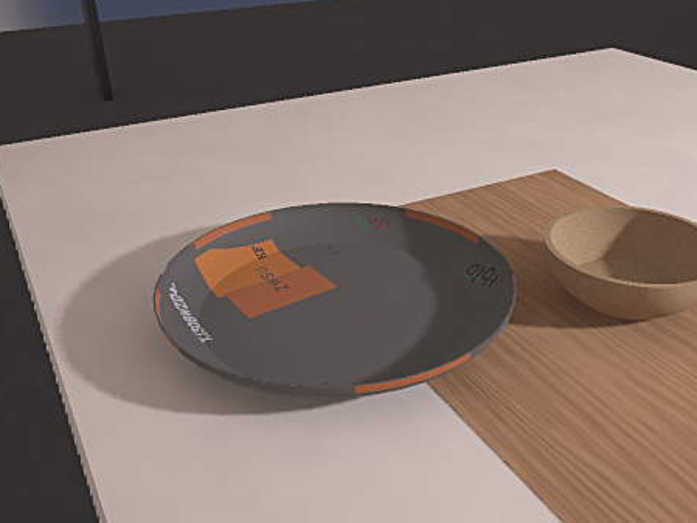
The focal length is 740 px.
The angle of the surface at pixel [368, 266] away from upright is 90 degrees.
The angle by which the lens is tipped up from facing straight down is 61 degrees.
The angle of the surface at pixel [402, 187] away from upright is 90 degrees.
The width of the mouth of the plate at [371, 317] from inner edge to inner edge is 177 mm.
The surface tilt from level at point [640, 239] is 57 degrees.
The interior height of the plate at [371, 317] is 18 mm.
